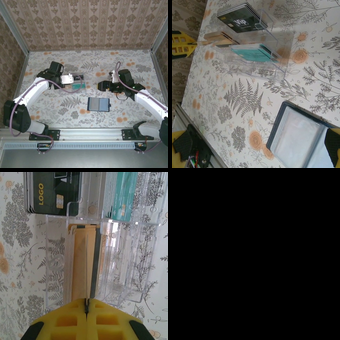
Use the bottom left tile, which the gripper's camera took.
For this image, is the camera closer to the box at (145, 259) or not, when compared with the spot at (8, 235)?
yep

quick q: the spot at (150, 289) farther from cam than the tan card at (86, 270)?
yep

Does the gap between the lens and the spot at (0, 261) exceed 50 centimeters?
nope

